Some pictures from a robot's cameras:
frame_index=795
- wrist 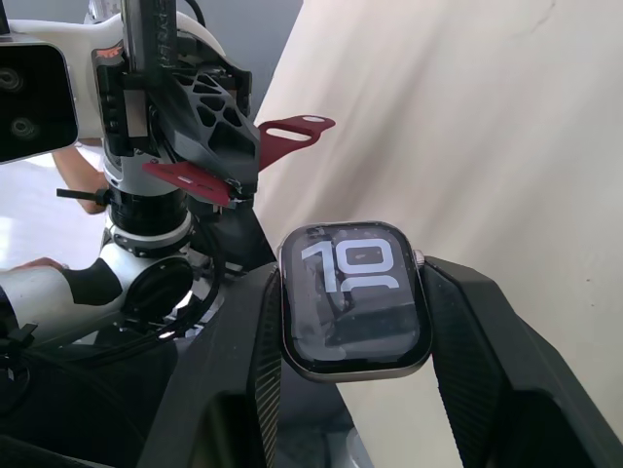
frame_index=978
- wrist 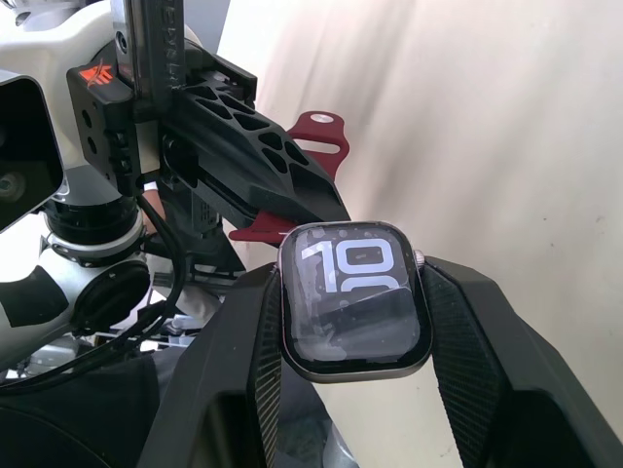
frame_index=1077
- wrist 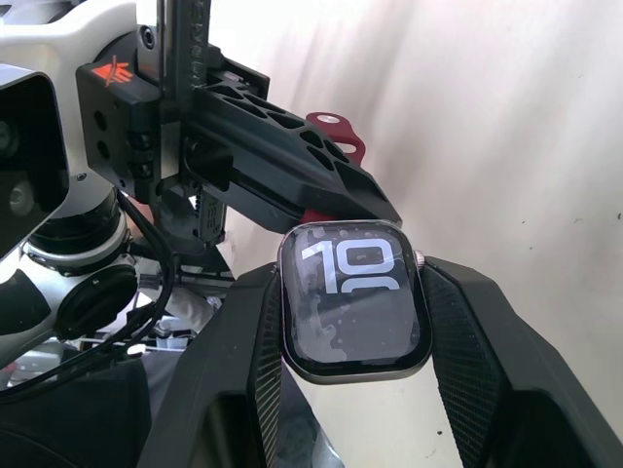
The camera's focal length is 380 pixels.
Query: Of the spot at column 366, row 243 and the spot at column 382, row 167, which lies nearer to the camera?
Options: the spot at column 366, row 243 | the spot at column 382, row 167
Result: the spot at column 366, row 243
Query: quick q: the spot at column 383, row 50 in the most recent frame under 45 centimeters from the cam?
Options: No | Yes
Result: Yes
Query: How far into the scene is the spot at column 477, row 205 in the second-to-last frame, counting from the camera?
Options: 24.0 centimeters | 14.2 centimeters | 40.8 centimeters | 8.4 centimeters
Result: 14.2 centimeters
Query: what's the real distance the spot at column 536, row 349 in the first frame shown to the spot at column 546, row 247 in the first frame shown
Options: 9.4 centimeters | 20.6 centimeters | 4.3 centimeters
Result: 9.4 centimeters
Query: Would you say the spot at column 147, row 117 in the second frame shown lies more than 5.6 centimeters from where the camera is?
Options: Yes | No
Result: Yes
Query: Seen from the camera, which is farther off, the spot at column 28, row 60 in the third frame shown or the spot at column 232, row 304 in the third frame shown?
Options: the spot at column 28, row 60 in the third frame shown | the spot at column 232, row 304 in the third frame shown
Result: the spot at column 28, row 60 in the third frame shown
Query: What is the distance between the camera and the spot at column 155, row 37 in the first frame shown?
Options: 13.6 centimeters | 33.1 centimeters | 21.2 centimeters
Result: 13.6 centimeters
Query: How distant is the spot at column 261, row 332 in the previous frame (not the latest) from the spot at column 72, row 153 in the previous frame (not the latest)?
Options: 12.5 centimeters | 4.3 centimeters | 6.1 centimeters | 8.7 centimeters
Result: 12.5 centimeters
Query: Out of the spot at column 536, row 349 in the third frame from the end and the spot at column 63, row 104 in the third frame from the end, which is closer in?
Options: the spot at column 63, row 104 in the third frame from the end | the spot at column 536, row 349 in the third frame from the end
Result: the spot at column 536, row 349 in the third frame from the end
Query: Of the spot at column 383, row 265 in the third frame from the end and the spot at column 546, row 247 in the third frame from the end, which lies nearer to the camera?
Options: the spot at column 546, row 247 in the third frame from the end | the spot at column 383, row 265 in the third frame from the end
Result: the spot at column 383, row 265 in the third frame from the end
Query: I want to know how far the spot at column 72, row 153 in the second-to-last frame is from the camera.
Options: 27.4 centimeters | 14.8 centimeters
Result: 14.8 centimeters
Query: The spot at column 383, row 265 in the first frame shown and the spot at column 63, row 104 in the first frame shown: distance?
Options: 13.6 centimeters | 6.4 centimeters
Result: 13.6 centimeters
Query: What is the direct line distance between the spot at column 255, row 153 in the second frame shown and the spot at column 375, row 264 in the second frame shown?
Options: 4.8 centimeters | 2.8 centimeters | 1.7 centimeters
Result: 4.8 centimeters
